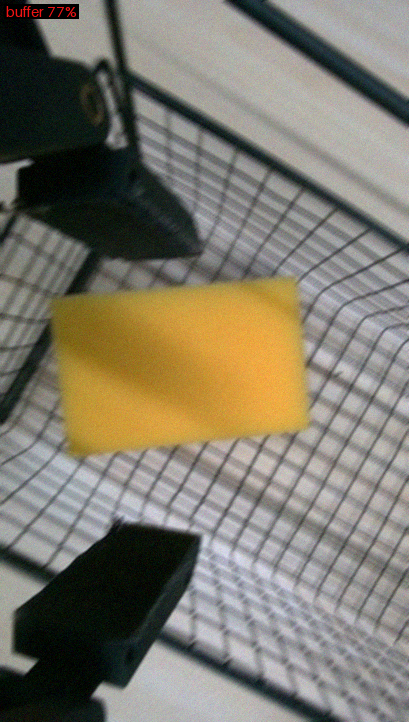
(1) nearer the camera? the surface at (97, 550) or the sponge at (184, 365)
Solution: The surface at (97, 550).
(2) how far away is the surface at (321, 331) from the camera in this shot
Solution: 19.5 centimeters.
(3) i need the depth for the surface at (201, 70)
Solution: 18.8 centimeters.
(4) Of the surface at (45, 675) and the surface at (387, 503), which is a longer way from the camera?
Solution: The surface at (387, 503).
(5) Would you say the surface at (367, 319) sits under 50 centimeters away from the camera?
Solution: Yes.
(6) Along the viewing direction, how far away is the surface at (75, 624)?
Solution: 6.7 centimeters.
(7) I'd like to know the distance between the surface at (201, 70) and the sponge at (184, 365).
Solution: 15.5 centimeters.
